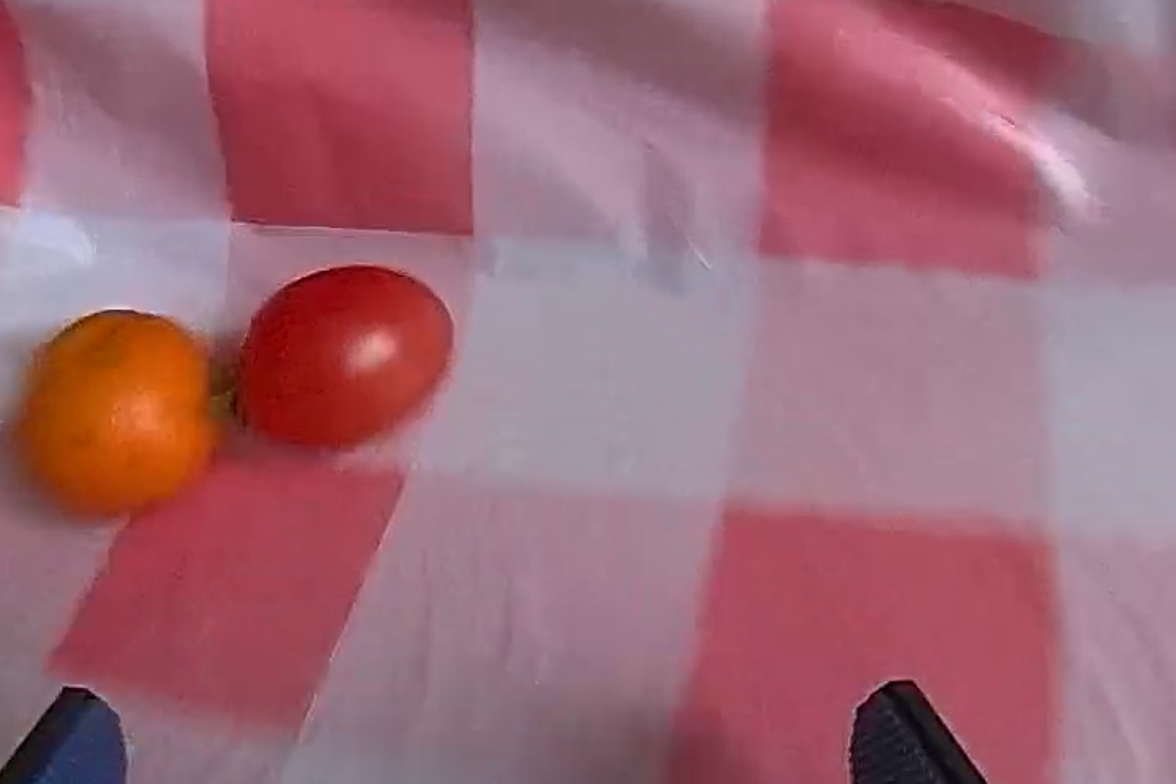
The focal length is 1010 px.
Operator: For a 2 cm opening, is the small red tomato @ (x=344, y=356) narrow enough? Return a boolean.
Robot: False
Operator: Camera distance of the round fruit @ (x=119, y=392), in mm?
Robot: 172 mm
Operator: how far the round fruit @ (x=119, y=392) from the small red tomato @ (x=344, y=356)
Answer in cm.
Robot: 4.2 cm
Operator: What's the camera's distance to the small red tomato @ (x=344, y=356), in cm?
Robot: 17.6 cm
